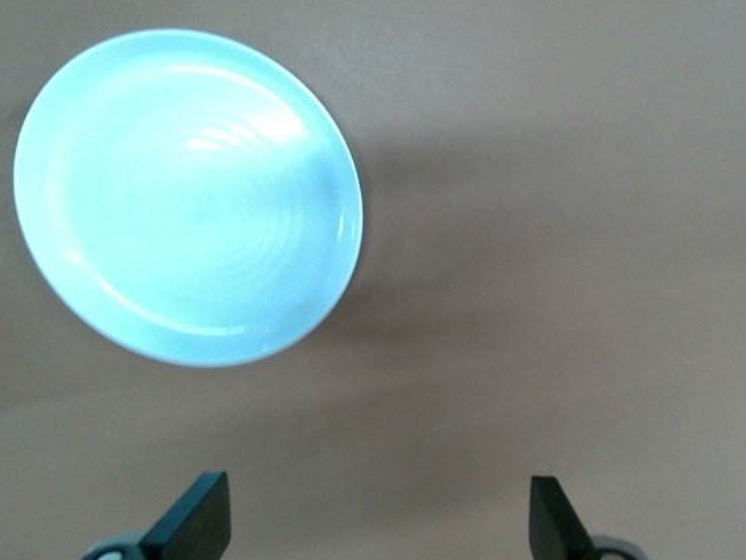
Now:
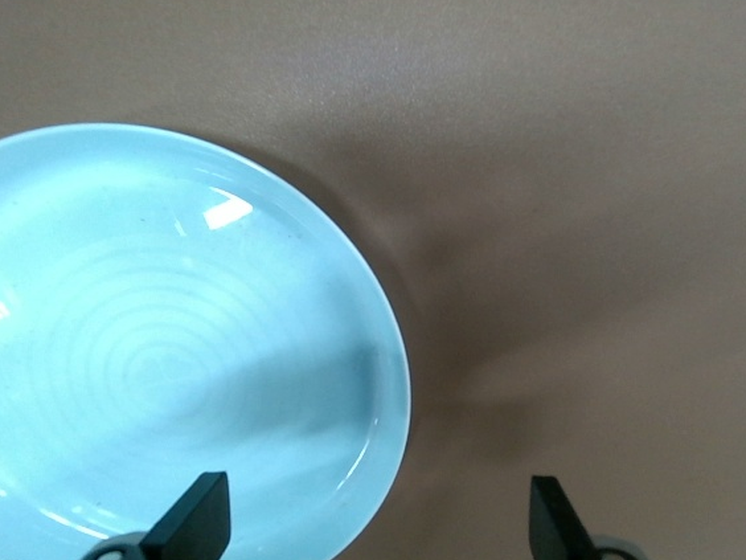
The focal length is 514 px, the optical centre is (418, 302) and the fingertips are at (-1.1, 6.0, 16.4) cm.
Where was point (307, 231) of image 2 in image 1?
[312, 125]
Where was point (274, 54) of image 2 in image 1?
[313, 17]
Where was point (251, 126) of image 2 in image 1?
[291, 57]
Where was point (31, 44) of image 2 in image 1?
out of view
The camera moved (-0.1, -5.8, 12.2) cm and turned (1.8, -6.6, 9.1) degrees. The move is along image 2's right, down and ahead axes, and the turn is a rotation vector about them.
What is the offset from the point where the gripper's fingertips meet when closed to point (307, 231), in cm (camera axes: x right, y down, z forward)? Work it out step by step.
Same point in image 1: (312, 125)
Lens distortion: small
Corrected for the turn = (312, 125) rotated by (-1.8, 6.6, -9.1) degrees = (349, 160)
Parallax in y = 160 − 231 = -71 px
Pixels from centre = 160 − 302 = -142 px
Depth = (focal length × move down − pixels from centre × move ahead) / parallax = (514 × (-5.8) − (-142) × 12.2) / (-71) = (-2981.2 − (-1732.4)) / (-71) = -1248.8 / (-71) = 17.6 cm
Right of the camera = (x − centre x) × depth / focal length = (307 − 418) × 17.6 / 514 = -3.8 cm
Down from the camera = (y − centre y) × depth / focal length = (231 − 302) × 17.6 / 514 = -2.4 cm
From the fingertips = (right, down, depth) − fingertips = (-3.8, -2.4, 17.6) − (-1.1, 6.0, 16.4) = (-2.7, -8.4, 1.2) cm
Between the fingers? no
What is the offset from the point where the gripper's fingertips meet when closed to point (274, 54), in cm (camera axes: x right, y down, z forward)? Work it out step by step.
Same point in image 1: (313, 17)
Lens distortion: small
Corrected for the turn = (313, 17) rotated by (-1.8, 6.6, -9.1) degrees = (334, 58)
Parallax in x = 334 − 274 = 60 px
Pixels from centre = 334 − 418 = -84 px
Depth = (focal length × move right − pixels from centre × move ahead) / parallax = (514 × (-0.1) − (-84) × 12.2) / 60 = (-51.4 − (-1024.8)) / 60 = 973.4 / 60 = 16.2 cm
Right of the camera = (x − centre x) × depth / focal length = (274 − 418) × 16.2 / 514 = -4.5 cm
Down from the camera = (y − centre y) × depth / focal length = (54 − 302) × 16.2 / 514 = -7.8 cm
From the fingertips = (right, down, depth) − fingertips = (-4.5, -7.8, 16.2) − (-1.1, 6.0, 16.4) = (-3.4, -13.8, -0.2) cm
Between the fingers? no
